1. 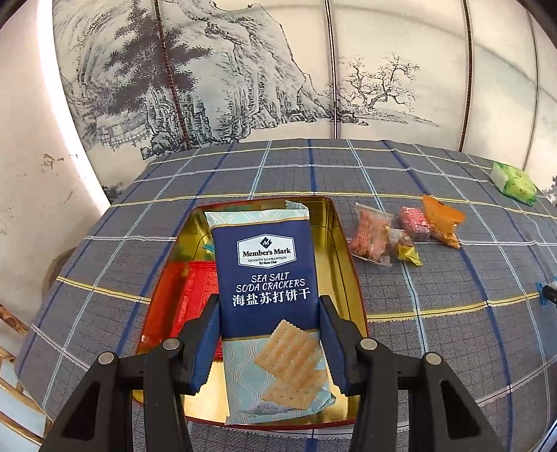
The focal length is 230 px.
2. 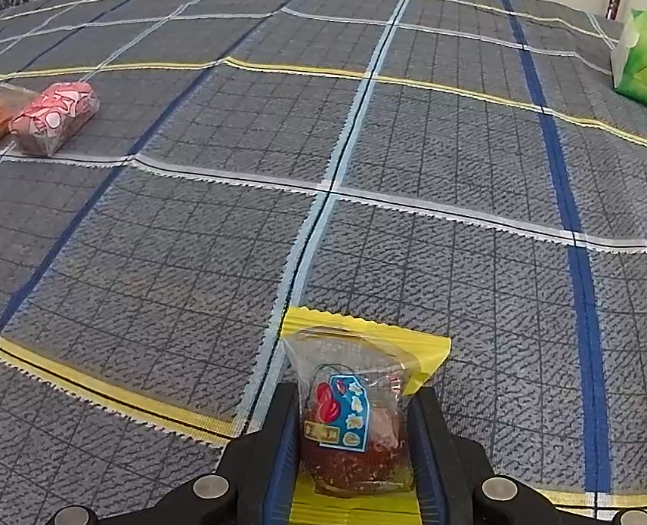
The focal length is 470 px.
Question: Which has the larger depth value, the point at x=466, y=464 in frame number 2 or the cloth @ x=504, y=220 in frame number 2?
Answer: The cloth @ x=504, y=220 in frame number 2.

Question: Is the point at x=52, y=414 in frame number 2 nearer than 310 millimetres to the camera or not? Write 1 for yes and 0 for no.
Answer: 1

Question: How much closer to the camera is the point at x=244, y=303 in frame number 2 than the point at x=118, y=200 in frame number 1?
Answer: 293 millimetres.

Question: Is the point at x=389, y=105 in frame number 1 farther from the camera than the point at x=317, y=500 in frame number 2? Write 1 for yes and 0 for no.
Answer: 1

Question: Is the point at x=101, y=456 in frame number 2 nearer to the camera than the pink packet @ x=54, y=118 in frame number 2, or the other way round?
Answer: The point at x=101, y=456 in frame number 2.

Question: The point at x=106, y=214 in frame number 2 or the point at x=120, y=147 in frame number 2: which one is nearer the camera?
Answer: The point at x=106, y=214 in frame number 2.

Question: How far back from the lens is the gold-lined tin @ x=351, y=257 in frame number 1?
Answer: 196 millimetres.

